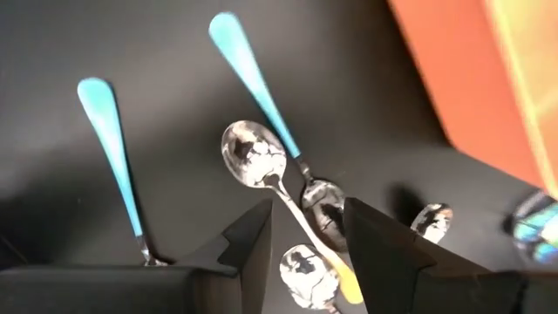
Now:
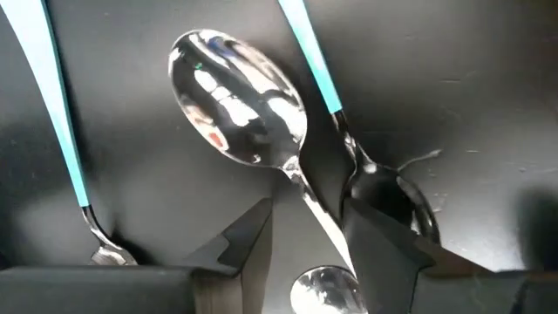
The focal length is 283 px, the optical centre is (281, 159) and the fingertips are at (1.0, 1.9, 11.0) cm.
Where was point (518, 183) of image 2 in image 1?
[387, 182]
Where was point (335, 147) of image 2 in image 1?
[296, 172]
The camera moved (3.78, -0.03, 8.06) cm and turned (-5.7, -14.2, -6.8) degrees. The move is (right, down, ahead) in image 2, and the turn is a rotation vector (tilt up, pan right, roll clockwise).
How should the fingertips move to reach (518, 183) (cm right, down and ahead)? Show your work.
Match in image 1: (387, 182)
Lens distortion: small
Corrected for the turn = (387, 182) rotated by (5.7, 14.2, 6.8) degrees = (474, 173)
Shift in x = 474 − 518 = -44 px
Pixels from centre = 474 − 281 = 193 px
Depth = (focal length × move right − pixels from centre × move ahead) ÷ shift = (283 × 3.78 − 193 × 8.06) ÷ (-44) = (1069.74 − 1555.58) ÷ (-44) = -485.84 ÷ (-44) = 11.0 cm
Right of the camera = (x − centre x) × depth ÷ focal length = (518 − 281) × 11.0 ÷ 283 = 9.2 cm
Down from the camera = (y − centre y) × depth ÷ focal length = (183 − 159) × 11.0 ÷ 283 = 0.9 cm
From the fingertips = (right, down, depth) − fingertips = (9.2, 0.9, 11.0) − (1.0, 1.9, 11.0) = (8.2, -1.0, 0.0) cm
If I closed now, would that point be between the fingertips? no
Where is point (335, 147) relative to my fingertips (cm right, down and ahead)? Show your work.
Match in image 1: (296, 172)
Lens distortion: small
Corrected for the turn = (296, 172) rotated by (5.7, 14.2, 6.8) degrees = (369, 150)
Shift in x = 369 − 335 = 34 px
Pixels from centre = 369 − 281 = 88 px
Depth = (focal length × move right − pixels from centre × move ahead) ÷ shift = (283 × 3.78 − 88 × 8.06) ÷ 34 = (1069.74 − 709.28) ÷ 34 = 360.46 ÷ 34 = 10.6 cm
Right of the camera = (x − centre x) × depth ÷ focal length = (335 − 281) × 10.6 ÷ 283 = 2.0 cm
Down from the camera = (y − centre y) × depth ÷ focal length = (147 − 159) × 10.6 ÷ 283 = -0.4 cm
From the fingertips = (right, down, depth) − fingertips = (2.0, -0.4, 10.6) − (1.0, 1.9, 11.0) = (1.0, -2.3, -0.4) cm
If I closed now, would that point be between the fingertips? no
